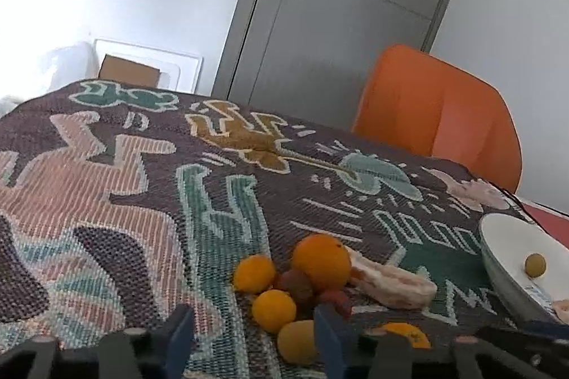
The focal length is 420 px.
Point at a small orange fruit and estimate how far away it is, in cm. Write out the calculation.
Pixel: (319, 256)
Endpoints: (302, 239), (346, 284)
Size in pixels = sqrt((346 - 302)^2 + (284 - 239)^2) = 63 px
Physical size: about 4.1 cm
Distance from the camera = focal length * physical size / size in pixels = 420 * 4.1 / 63 = 27.3 cm
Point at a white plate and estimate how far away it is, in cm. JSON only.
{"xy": [507, 238], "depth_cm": 39.5}
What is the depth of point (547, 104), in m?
1.046
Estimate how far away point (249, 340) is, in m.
0.220
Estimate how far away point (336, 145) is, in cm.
53.6
